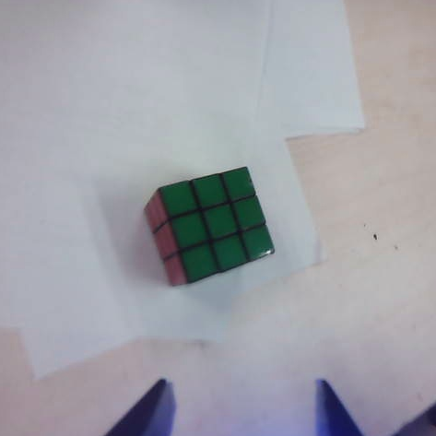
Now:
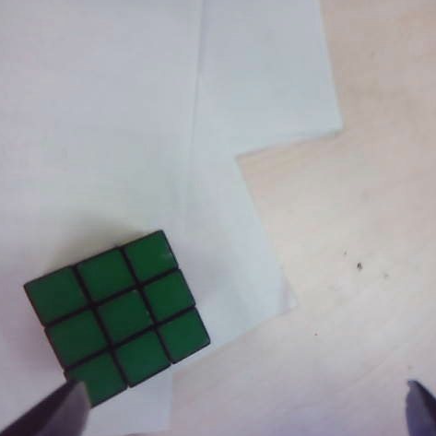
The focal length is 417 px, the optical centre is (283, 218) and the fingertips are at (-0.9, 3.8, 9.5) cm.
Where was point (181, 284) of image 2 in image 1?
[257, 206]
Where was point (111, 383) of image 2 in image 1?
[207, 267]
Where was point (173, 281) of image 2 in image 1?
[252, 203]
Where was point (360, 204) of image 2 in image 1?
[377, 187]
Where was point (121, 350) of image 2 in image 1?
[216, 244]
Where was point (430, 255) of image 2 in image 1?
[431, 236]
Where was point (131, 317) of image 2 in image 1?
[224, 223]
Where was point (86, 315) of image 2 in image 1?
[195, 216]
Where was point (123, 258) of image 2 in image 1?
[221, 181]
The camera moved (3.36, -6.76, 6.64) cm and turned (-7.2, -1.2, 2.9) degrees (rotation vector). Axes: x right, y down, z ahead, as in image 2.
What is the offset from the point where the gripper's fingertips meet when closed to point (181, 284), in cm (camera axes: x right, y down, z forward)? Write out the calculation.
Match in image 1: (257, 206)
Lens distortion: small
Corrected for the turn = (257, 206) rotated by (7.2, 1.2, -2.9) degrees = (264, 154)
Disparity in y = 154 - 284 = -130 px
Pixels from centre = 154 - 218 = -64 px
Depth = (focal length * move down - pixels from centre * move ahead) / disparity = (417 * (-6.76) - (-64) * 6.64) / (-130) = (-2818.92 - (-424.96)) / (-130) = -2393.96 / (-130) = 18.4 cm
Right of the camera = (x - centre x) * depth / focal length = (181 - 283) * 18.4 / 417 = -4.5 cm
Down from the camera = (y - centre y) * depth / focal length = (284 - 218) * 18.4 / 417 = 2.9 cm
From the fingertips = (right, down, depth) - fingertips = (-4.5, 2.9, 18.4) - (-0.9, 3.8, 9.5) = (-3.6, -0.9, 8.9) cm
Between the fingers? no
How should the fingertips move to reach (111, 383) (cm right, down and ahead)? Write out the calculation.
Match in image 1: (207, 267)
Lens distortion: small
Corrected for the turn = (207, 267) rotated by (7.2, 1.2, -2.9) degrees = (218, 218)
Disparity in y = 218 - 383 = -165 px
Pixels from centre = 218 - 218 = 0 px
Depth = (focal length * move down - pixels from centre * move ahead) / disparity = (417 * (-6.76) - 0 * 6.64) / (-165) = (-2818.92 - 0) / (-165) = -2818.92 / (-165) = 17.1 cm
Right of the camera = (x - centre x) * depth / focal length = (111 - 283) * 17.1 / 417 = -7.1 cm
Down from the camera = (y - centre y) * depth / focal length = (383 - 218) * 17.1 / 417 = 6.8 cm
From the fingertips = (right, down, depth) - fingertips = (-7.1, 6.8, 17.1) - (-0.9, 3.8, 9.5) = (-6.2, 3.0, 7.6) cm
Between the fingers? no
